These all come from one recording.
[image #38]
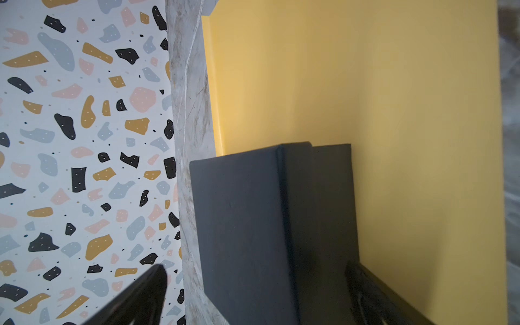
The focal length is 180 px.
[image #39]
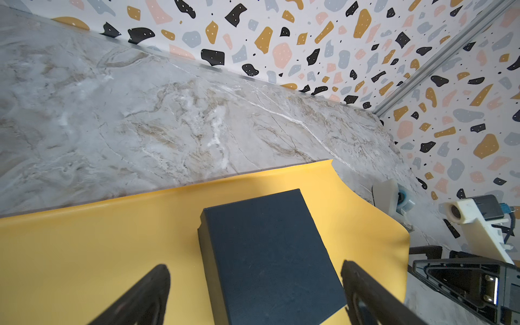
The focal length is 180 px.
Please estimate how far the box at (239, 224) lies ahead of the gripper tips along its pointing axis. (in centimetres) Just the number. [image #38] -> 2.5
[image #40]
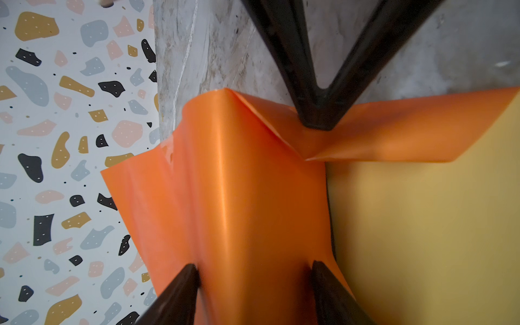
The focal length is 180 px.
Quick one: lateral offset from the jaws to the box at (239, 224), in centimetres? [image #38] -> left by 1.1
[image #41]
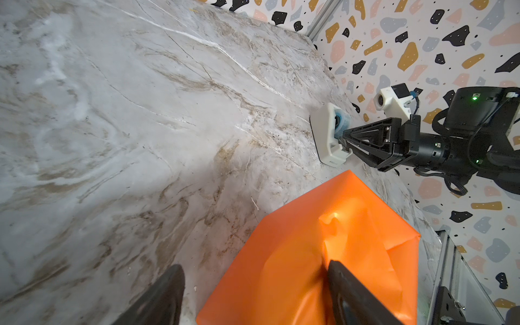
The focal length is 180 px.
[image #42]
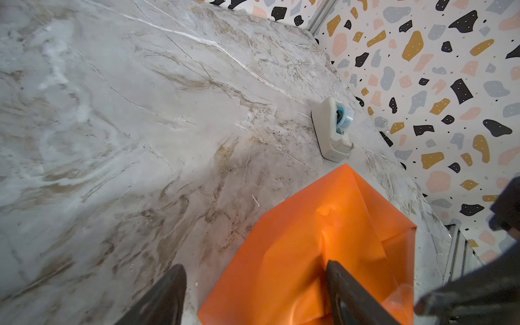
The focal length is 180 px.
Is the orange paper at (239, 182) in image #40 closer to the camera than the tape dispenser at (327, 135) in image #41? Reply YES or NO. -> YES
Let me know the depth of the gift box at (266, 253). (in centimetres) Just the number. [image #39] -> 18.3
